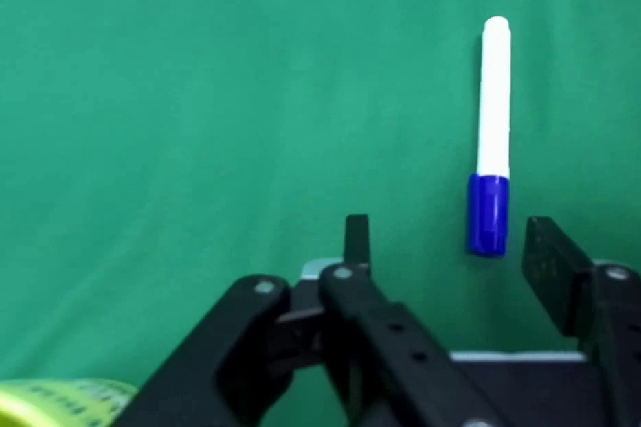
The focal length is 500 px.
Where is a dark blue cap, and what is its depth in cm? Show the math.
Location: (490, 186)
Opposite edges: (488, 256), (489, 176)
Apparent size = √((489 - 488)² + (256 - 176)²) = 80 px
True size ≈ 3.7 cm
Distance = focal length × true size / apparent size = 500 × 3.7 / 80 = 23.1 cm
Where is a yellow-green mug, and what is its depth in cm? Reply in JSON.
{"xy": [31, 406], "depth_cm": 11.9}
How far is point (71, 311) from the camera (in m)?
0.21
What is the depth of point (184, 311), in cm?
21.5
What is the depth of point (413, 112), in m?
0.26
